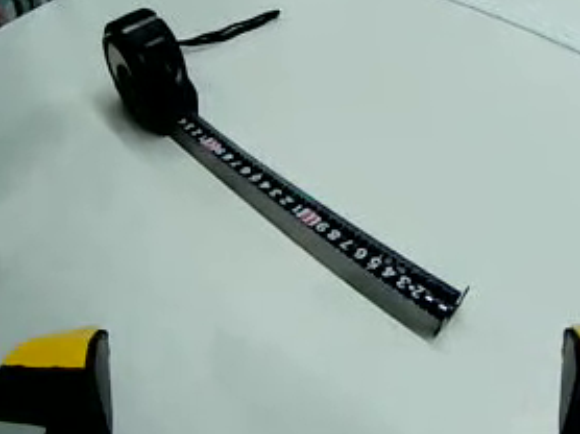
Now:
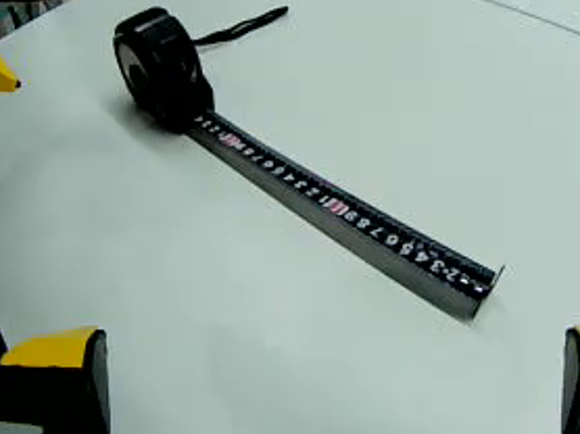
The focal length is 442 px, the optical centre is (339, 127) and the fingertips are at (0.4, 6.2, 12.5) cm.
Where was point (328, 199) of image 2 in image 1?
[301, 208]
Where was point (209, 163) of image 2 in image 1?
[191, 167]
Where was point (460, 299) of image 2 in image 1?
[423, 317]
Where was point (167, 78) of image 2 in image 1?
[152, 80]
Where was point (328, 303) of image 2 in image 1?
[295, 313]
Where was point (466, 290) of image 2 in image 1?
[430, 308]
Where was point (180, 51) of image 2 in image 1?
[165, 53]
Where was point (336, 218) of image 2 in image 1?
[308, 228]
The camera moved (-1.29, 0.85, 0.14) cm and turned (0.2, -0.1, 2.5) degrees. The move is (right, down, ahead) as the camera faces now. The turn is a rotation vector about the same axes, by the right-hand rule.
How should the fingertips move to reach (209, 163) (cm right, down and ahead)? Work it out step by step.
In image 1: (191, 167)
Lens distortion: too large to triangulate
Depth ≈ 30.3 cm
Right of the camera ≈ -9.2 cm
Down from the camera ≈ 2.5 cm
Offset = (right, down, depth) - fingertips = (-9.2, 2.5, 30.3) - (0.4, 6.2, 12.5) = (-9.6, -3.7, 17.8) cm
Would the fingertips close on that exact spot? no
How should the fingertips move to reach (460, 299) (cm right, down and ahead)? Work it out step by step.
In image 1: (423, 317)
Lens distortion: noticeable, but triangulation still works here
Without the rotation = (423, 317) rotated by (-0.2, 0.1, -2.5) degrees = (432, 315)
Shift in x = 432 - 460 = -28 px
Pixels from centre = 432 - 339 = 93 px
Depth = (focal length * move right - pixels from centre * move ahead) / shift = (442 * (-1.29) - 93 * 0.14) / (-28) = (-570.18 - 13.02) / (-28) = -583.2 / (-28) = 20.8 cm
Right of the camera ≈ 6.1 cm
Down from the camera ≈ 8.8 cm
Offset = (right, down, depth) - fingertips = (6.1, 8.8, 20.8) - (0.4, 6.2, 12.5) = (5.7, 2.6, 8.3) cm
Would the fingertips close on that exact spot? no
